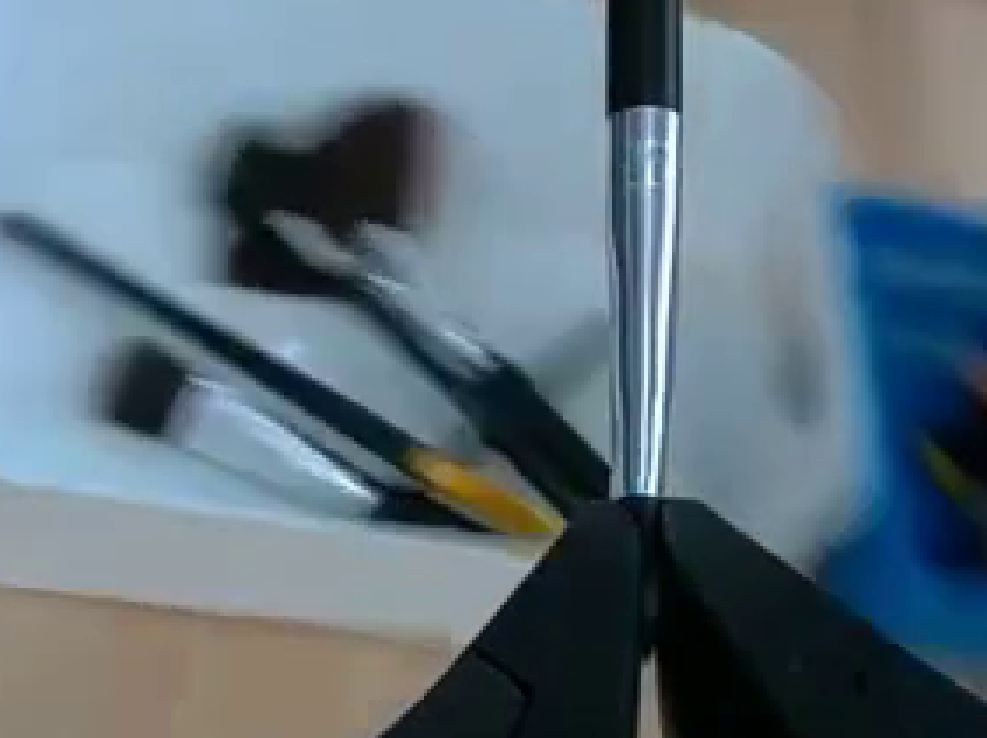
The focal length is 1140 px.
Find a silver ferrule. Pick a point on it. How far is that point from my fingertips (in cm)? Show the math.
Where the fingertips would meet: pixel (668, 567), depth ≈ 10.9 cm
Silver ferrule: pixel (645, 131), depth ≈ 11.4 cm
Ahead = object depth - fingertip depth = 11.4 - 10.9 = 0.5 cm
Right of the fingertips ≈ -0.2 cm
Down from the fingertips ≈ -4.3 cm
Straight-line distance = √(ahead² + right² + down²) = √(0.5² + (-0.2)² + (-4.3)²) = 4.3 cm
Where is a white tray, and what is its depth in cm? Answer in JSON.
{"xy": [131, 22], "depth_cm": 27.1}
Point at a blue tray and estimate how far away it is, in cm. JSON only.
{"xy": [939, 260], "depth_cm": 30.3}
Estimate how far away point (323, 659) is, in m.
0.25
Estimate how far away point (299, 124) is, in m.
0.29
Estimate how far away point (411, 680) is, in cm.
24.9
